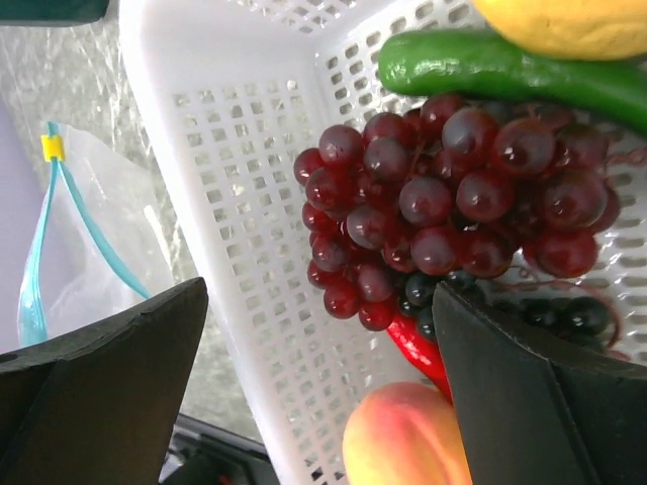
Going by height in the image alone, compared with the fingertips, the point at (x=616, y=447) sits lower.
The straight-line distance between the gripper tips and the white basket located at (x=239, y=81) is 5 inches.
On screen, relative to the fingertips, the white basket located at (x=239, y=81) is higher.
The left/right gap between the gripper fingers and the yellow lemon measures 3 inches right.
